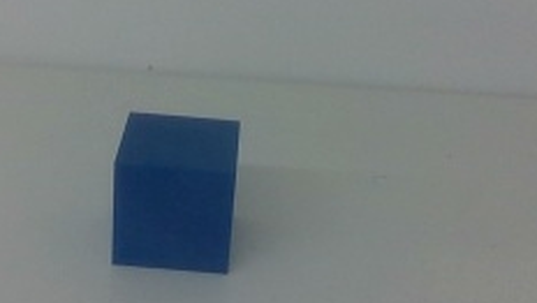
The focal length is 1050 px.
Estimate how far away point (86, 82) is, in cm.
63.7
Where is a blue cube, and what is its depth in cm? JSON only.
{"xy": [177, 190], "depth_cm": 44.0}
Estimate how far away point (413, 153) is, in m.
0.576
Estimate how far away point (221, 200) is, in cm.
44.2
